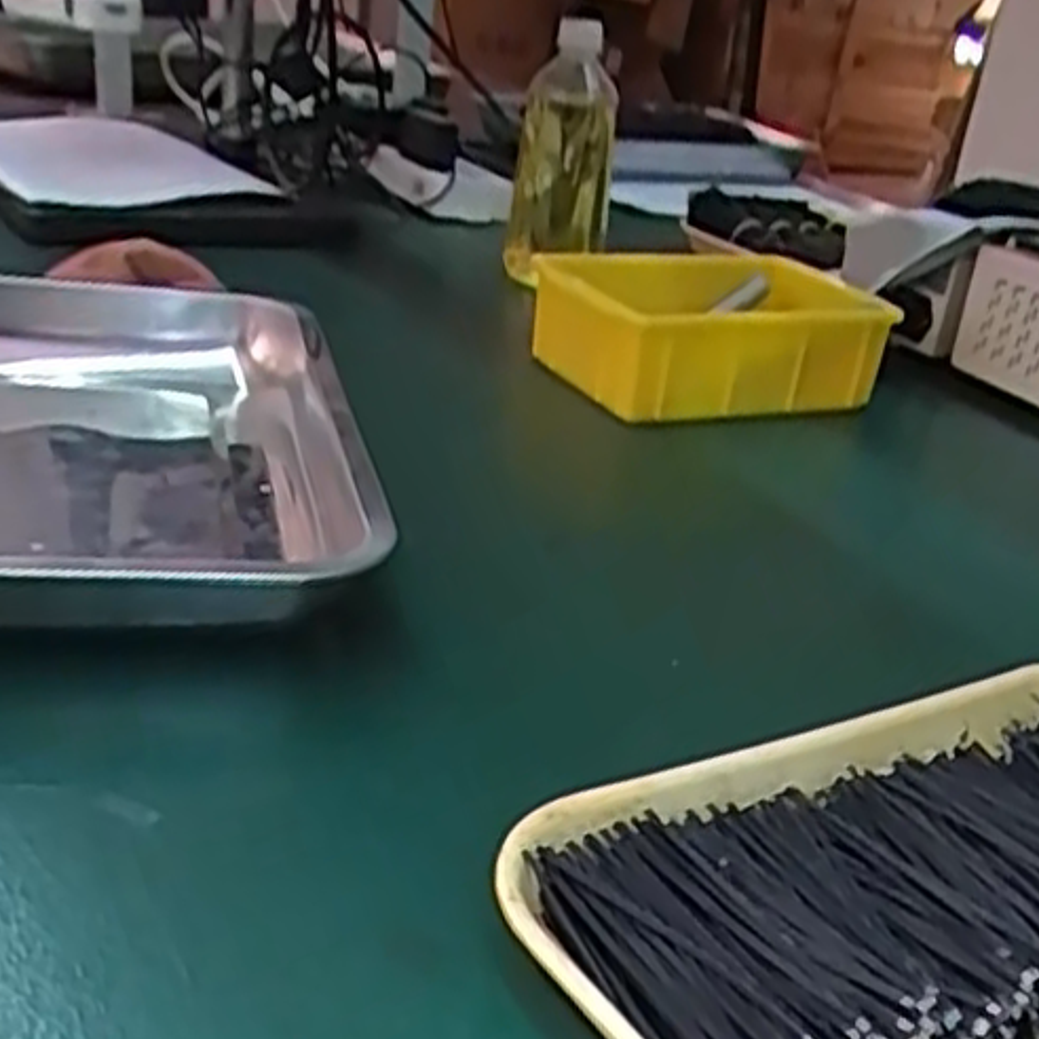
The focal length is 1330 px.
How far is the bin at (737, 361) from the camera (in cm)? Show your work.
Edge pixels: (533, 319), (901, 319)
Physical size ≈ 22.3 cm
Apparent size = 901 − 533 = 368 px
Distance from the camera = focal length × physical size ÷ apparent size = 1330 × 22.3 ÷ 368 = 80.6 cm
